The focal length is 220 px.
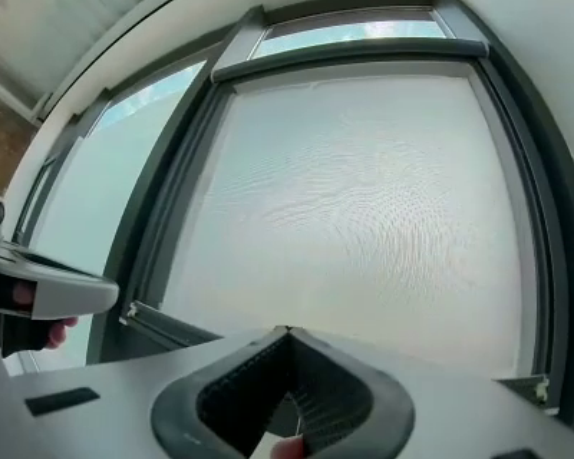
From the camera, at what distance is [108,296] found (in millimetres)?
128

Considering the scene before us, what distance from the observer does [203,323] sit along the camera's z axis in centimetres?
43.1

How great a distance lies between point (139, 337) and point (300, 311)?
1.167ft

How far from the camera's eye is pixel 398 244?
1.200 feet

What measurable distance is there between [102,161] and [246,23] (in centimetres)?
100.3

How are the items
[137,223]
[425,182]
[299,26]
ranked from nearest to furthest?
[425,182]
[137,223]
[299,26]

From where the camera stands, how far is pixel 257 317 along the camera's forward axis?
0.400 m

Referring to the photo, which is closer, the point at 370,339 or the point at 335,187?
the point at 370,339

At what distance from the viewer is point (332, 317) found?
0.361 meters

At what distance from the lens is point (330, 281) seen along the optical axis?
383 millimetres

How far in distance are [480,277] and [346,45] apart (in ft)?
2.054

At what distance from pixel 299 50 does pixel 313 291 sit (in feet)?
2.080

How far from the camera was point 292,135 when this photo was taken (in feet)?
1.758

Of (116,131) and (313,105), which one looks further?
(116,131)

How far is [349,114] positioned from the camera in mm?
504

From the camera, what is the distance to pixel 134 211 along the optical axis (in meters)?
0.471

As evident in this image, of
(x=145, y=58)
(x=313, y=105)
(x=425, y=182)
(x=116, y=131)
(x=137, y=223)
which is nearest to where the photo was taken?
(x=425, y=182)

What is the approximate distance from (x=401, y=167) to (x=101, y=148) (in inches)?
59.42

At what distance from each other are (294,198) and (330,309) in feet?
0.781

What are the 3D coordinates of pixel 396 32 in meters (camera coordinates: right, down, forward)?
(0.426, -0.761, 0.601)

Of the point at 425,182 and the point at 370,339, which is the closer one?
the point at 370,339

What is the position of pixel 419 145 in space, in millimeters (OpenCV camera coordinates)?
(293, -184, 414)

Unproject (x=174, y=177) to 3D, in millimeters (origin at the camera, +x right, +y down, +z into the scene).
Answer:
(-297, -137, 523)
